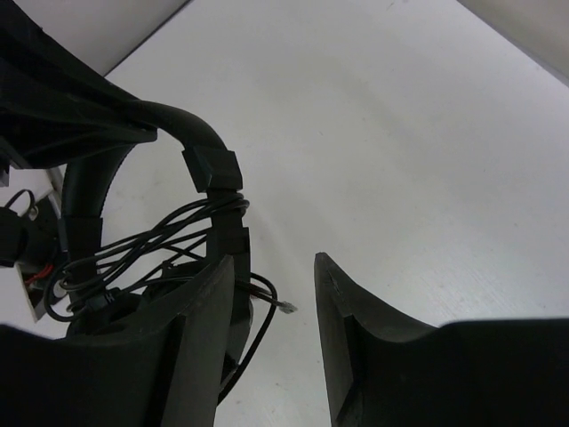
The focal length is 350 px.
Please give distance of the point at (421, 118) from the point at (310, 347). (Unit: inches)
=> They're about 13.5 inches apart.
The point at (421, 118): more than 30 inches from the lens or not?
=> no
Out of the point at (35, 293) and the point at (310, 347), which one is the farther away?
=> Farther: the point at (35, 293)
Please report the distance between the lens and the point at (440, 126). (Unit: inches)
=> It's roughly 18.5 inches from the lens.
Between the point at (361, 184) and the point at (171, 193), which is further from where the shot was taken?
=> The point at (171, 193) lies farther out.
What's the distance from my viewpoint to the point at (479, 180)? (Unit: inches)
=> The depth is 17.4 inches.
